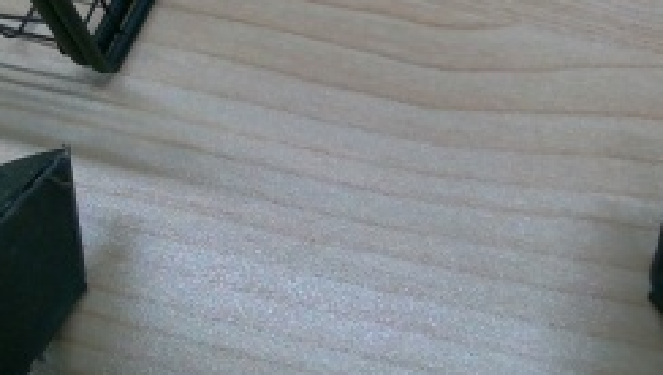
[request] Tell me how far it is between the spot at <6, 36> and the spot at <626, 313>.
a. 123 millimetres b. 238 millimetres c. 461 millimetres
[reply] a
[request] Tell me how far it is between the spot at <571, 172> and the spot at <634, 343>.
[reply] 29 millimetres
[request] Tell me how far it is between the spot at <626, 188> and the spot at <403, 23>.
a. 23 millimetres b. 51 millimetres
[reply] b
